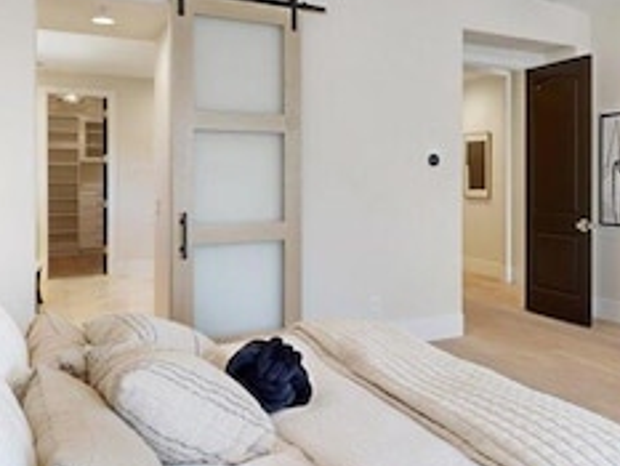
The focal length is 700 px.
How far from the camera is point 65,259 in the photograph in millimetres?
10031

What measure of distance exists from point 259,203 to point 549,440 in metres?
3.59

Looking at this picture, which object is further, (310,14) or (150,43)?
(150,43)

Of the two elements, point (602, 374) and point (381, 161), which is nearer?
point (602, 374)

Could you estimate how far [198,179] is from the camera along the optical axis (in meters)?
4.83

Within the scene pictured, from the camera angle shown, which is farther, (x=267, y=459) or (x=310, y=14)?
(x=310, y=14)

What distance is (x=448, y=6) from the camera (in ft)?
16.9

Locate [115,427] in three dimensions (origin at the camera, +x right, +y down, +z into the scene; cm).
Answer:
(-36, 38, 153)

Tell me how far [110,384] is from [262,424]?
35 cm

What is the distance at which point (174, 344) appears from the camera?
236 centimetres

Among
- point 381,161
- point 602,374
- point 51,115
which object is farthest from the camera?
point 51,115

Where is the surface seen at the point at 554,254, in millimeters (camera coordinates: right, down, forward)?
(2181, 190, 5892)

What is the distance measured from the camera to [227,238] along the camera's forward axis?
4.81 metres

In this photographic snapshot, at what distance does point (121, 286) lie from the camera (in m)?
8.47

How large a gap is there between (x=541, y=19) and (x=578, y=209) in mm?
1650

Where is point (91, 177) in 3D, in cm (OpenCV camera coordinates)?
(-283, -81, 1024)

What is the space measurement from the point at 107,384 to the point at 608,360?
373 cm

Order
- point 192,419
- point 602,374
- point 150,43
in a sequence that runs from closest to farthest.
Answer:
point 192,419 < point 602,374 < point 150,43

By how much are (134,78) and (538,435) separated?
27.6ft

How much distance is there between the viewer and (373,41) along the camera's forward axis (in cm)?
503

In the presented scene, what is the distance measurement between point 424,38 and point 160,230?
2384 mm

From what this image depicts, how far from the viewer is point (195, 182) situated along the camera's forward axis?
481cm

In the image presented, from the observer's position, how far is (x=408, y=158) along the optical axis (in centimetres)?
519
